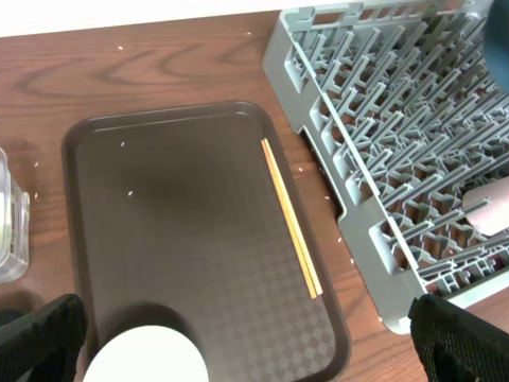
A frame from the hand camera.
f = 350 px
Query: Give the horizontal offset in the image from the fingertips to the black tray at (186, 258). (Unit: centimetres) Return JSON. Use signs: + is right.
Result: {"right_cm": -8.2}
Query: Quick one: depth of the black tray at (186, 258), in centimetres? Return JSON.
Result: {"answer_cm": 43.8}
